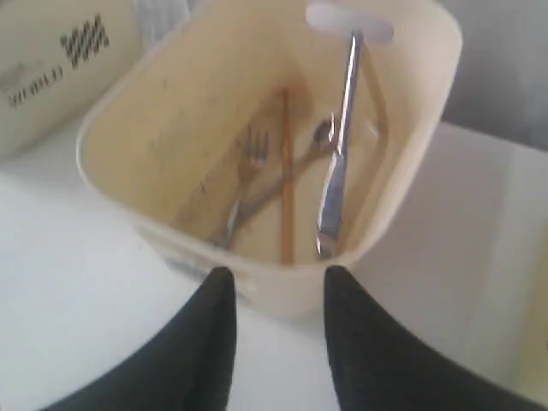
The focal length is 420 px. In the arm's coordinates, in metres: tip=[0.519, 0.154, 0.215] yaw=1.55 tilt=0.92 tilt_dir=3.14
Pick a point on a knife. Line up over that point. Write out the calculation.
Knife: pixel (339, 163)
Spot straight below the gripper: (272, 394)
Offset right in the image ≈ 0.064 m
Offset up in the image ≈ 0.198 m
Image right, in the arm's axes = (cos(yaw), sin(yaw)) = (cos(1.55), sin(1.55)) = (0.021, 1.000)
Image up, in the arm's axes = (-sin(yaw), cos(yaw)) = (-1.000, 0.021)
Move = offset right × image right + offset up × image up = 0.064 × (0.021, 1.000) + 0.198 × (-1.000, 0.021) = (-0.197, 0.068) m
New position = tip + move = (0.519, 0.154) + (-0.197, 0.068) = (0.322, 0.222) m
Distance to move = √((-0.197)² + 0.068²) = 0.208 m
Lined up before the move (within 0.02 m)? 0.208 ≥ 0.02, so no
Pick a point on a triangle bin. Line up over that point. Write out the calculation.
Triangle bin: pixel (188, 103)
Spot straight below the gripper: (272, 394)
Offset right in the image ≈ -0.063 m
Offset up in the image ≈ 0.184 m
Image right, in the arm's axes = (cos(yaw), sin(yaw)) = (cos(1.55), sin(1.55)) = (0.021, 1.000)
Image up, in the arm's axes = (-sin(yaw), cos(yaw)) = (-1.000, 0.021)
Move = offset right × image right + offset up × image up = -0.063 × (0.021, 1.000) + 0.184 × (-1.000, 0.021) = (-0.185, -0.059) m
New position = tip + move = (0.519, 0.154) + (-0.185, -0.059) = (0.334, 0.095) m
Distance to move = √((-0.185)² + (-0.059)²) = 0.194 m
Lined up before the move (within 0.02 m)? 0.194 ≥ 0.02, so no
